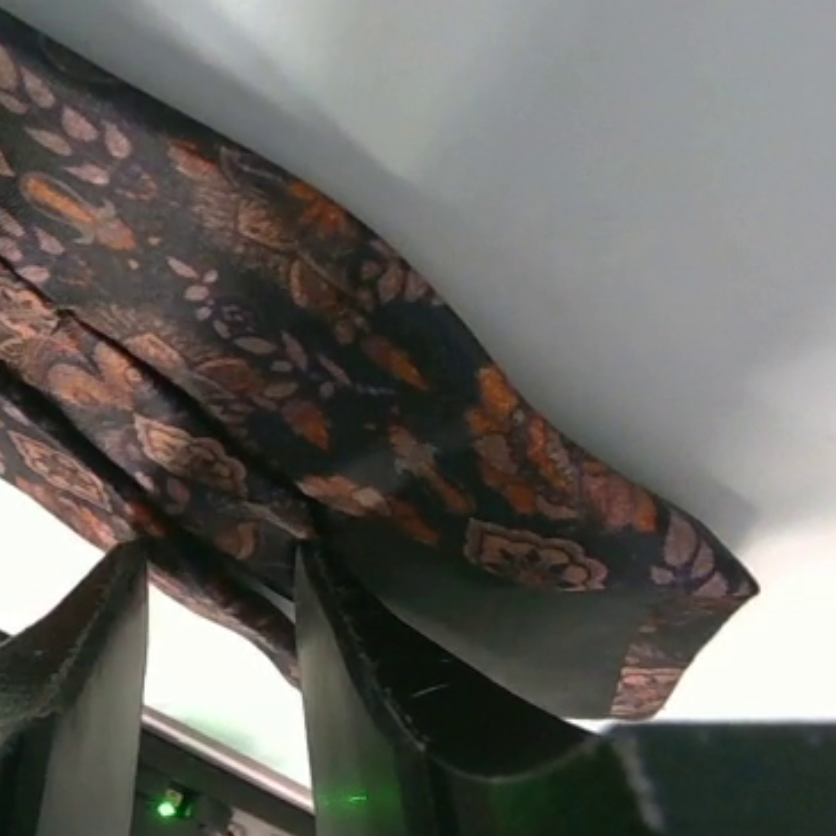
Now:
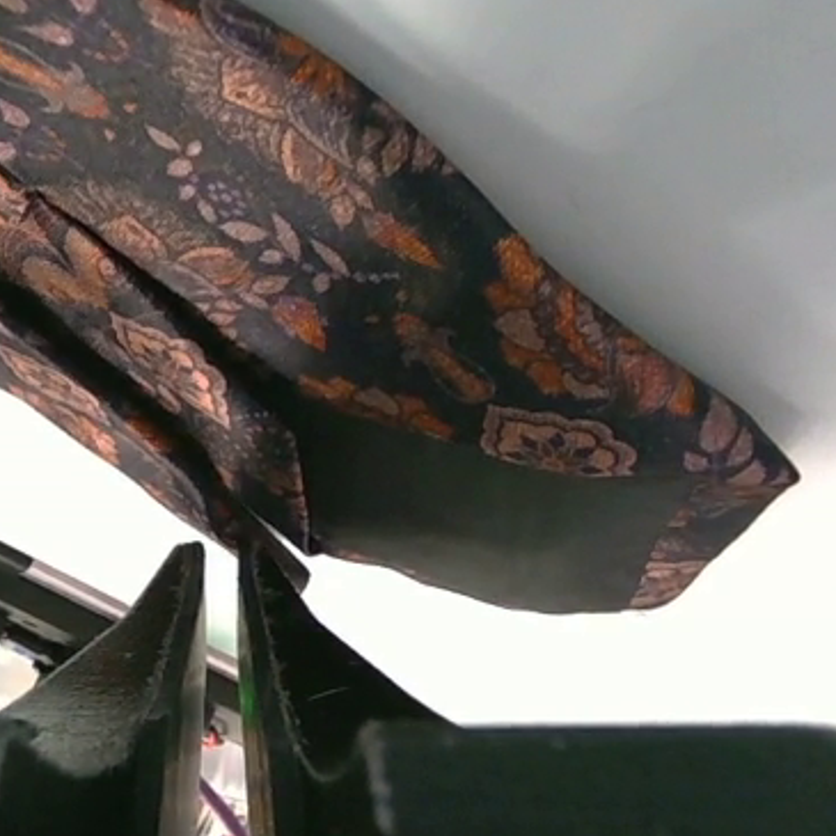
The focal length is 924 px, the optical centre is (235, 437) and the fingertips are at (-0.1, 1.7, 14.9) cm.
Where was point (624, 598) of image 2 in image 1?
[604, 706]
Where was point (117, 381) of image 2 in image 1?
[120, 474]
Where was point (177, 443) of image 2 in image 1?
[174, 529]
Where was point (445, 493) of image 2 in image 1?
[433, 588]
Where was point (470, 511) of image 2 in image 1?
[454, 615]
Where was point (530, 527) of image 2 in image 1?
[509, 635]
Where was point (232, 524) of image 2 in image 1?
[234, 605]
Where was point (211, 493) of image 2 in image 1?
[210, 579]
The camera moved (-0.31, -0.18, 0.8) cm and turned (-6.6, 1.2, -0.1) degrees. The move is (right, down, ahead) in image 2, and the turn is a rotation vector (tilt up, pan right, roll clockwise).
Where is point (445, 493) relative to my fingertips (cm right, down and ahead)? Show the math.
In image 1: (433, 588)
Lens distortion: small
Corrected for the turn = (433, 588) rotated by (6.6, -1.2, 0.1) degrees = (410, 480)
Parallax in x = 410 - 445 = -35 px
Pixels from centre = 410 - 235 = 175 px
Depth = (focal length · move right - pixels from centre · move ahead) / parallax = (924 · (-0.31) - 175 · 0.8) / (-35) = (-286.44 - 140) / (-35) = -426.44 / (-35) = 12.2 cm
Right of the camera = (x - centre x) · depth / focal length = (445 - 235) · 12.2 / 924 = 2.8 cm
Down from the camera = (y - centre y) · depth / focal length = (493 - 437) · 12.2 / 924 = 0.7 cm
From the fingertips = (right, down, depth) - fingertips = (2.8, 0.7, 12.2) - (-0.1, 1.7, 14.9) = (2.9, -1.0, -2.7) cm
Between the fingers? no
